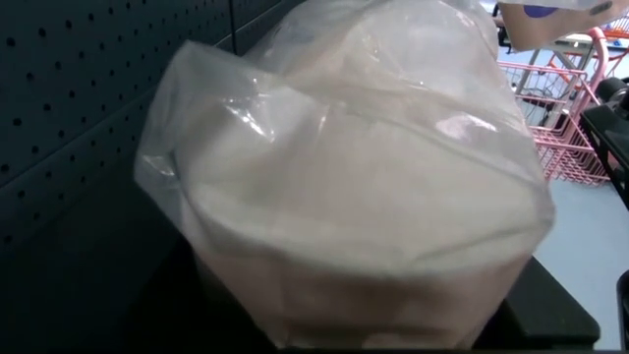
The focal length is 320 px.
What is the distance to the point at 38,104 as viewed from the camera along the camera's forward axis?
250 mm

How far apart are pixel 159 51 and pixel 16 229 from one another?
23.4cm

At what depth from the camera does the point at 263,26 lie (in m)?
0.680

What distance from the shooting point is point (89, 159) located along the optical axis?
0.304 meters

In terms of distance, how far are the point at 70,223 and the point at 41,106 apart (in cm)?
9.9

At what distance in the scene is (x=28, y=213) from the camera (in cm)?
25.7

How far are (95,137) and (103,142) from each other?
1.1 centimetres

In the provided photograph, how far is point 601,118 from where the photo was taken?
631 millimetres

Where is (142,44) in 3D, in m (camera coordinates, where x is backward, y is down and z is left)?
(-0.347, -0.153, 0.185)

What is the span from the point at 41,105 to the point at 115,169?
93mm

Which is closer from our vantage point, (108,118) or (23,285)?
(23,285)

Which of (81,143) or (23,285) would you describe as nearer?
(23,285)

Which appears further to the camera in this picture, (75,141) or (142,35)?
(142,35)

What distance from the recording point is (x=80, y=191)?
0.980ft

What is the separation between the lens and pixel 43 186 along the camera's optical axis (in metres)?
0.265

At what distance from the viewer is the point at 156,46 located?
1.208 ft

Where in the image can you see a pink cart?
[550, 117]

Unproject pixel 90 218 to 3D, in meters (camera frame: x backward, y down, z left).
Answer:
(-0.285, 0.029, 0.198)
